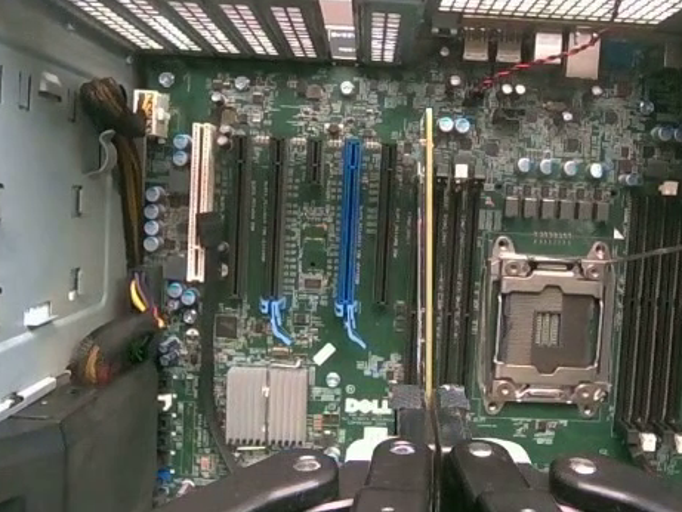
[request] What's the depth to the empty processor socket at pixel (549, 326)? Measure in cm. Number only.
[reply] 32.9
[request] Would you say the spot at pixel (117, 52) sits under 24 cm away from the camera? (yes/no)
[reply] No.
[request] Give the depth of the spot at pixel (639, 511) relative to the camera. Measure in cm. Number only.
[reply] 8.8
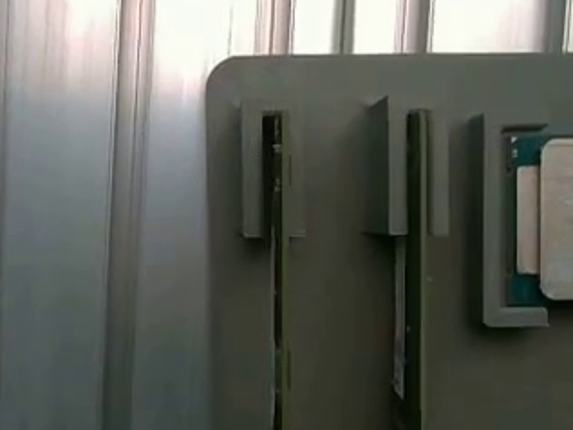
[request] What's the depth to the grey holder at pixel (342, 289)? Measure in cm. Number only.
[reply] 19.9
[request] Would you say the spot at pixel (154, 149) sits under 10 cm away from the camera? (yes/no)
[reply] No.
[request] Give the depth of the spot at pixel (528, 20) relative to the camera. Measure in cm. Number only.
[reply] 21.3
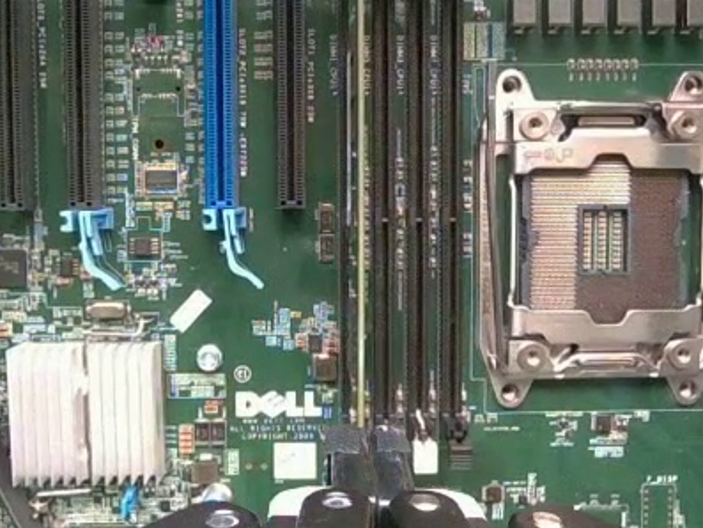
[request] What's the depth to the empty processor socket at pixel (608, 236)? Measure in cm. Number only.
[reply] 21.8
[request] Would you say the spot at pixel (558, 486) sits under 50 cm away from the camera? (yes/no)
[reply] Yes.
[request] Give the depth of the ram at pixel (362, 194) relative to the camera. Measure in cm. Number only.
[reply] 20.7
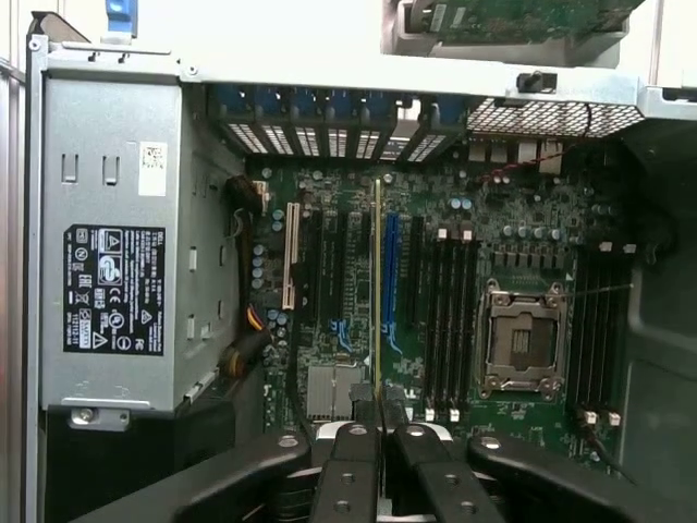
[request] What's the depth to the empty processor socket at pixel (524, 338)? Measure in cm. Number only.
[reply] 36.4
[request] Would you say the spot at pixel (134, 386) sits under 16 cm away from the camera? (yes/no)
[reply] No.
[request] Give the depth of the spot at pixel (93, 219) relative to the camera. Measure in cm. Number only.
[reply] 21.0
